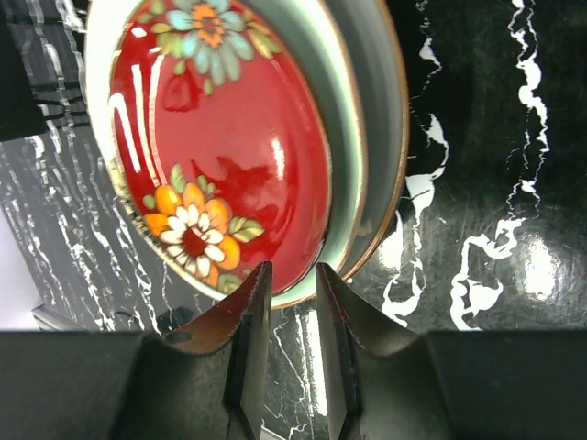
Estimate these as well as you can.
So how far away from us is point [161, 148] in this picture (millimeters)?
217

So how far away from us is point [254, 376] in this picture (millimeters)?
99

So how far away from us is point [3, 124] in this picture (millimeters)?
309

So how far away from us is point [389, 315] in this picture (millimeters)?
217

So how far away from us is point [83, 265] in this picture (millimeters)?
471

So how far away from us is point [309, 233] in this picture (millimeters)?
163

